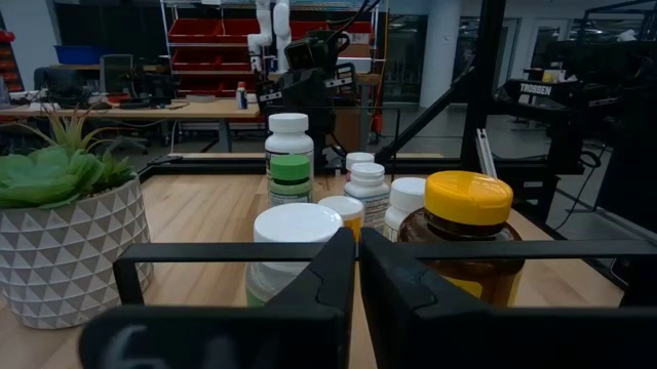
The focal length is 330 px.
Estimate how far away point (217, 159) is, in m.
0.811
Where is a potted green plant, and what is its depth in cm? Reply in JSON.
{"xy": [72, 203], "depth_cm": 28.7}
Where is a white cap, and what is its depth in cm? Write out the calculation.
Location: (285, 122)
Edges: (269, 123), (308, 123)
Size in pixels = 308 - 269 = 39 px
Actual size: about 5.0 cm
Distance = focal length * actual size / size in pixels = 330 * 5.0 / 39 = 42.3 cm
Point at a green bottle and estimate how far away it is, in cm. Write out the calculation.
Location: (291, 185)
Edges: (270, 180), (310, 180)
Size in pixels = 310 - 270 = 40 px
Actual size: about 4.3 cm
Distance = focal length * actual size / size in pixels = 330 * 4.3 / 40 = 35.5 cm
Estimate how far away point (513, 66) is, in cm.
497.8
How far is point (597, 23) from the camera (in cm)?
462.7
